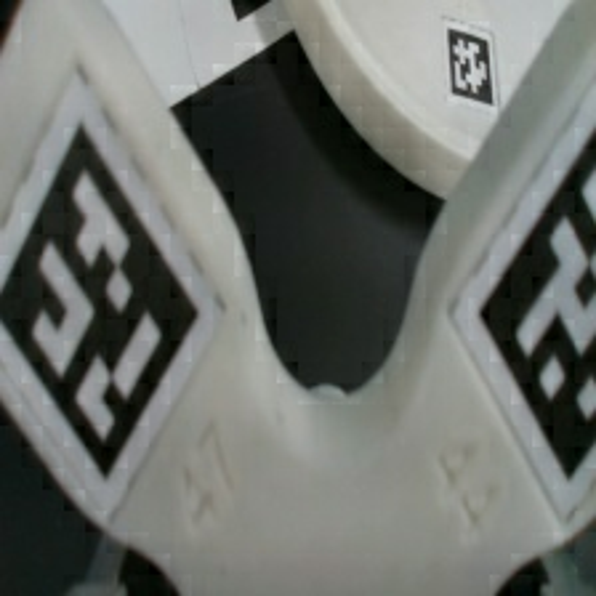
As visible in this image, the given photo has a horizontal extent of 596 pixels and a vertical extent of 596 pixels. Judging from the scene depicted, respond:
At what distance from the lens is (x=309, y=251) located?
161 mm

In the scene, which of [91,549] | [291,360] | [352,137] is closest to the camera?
[91,549]

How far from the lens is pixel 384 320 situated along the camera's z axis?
0.160 metres

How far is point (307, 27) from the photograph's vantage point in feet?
0.555

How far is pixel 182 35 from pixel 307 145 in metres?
0.056

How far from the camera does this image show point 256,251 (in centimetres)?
15.7

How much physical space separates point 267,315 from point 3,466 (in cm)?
8.5

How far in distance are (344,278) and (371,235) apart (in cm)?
1.6

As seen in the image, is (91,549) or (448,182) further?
(448,182)

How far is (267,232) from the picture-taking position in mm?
159

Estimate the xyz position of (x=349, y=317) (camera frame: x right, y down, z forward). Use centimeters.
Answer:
(1.8, 0.5, 15.7)

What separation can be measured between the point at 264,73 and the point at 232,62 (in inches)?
0.51

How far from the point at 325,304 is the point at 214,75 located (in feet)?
0.225

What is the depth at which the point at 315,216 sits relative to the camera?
0.538 feet

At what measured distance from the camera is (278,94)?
0.172m

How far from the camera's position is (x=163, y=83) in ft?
0.536

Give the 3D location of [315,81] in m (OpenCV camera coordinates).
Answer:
(0.005, -0.050, 0.177)

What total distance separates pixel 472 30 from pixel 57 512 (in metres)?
0.196

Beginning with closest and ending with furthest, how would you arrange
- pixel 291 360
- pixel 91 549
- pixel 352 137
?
1. pixel 91 549
2. pixel 291 360
3. pixel 352 137

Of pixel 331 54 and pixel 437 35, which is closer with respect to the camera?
pixel 331 54

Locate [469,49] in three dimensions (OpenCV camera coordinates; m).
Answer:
(0.075, -0.062, 0.190)

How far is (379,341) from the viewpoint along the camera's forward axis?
15.7cm
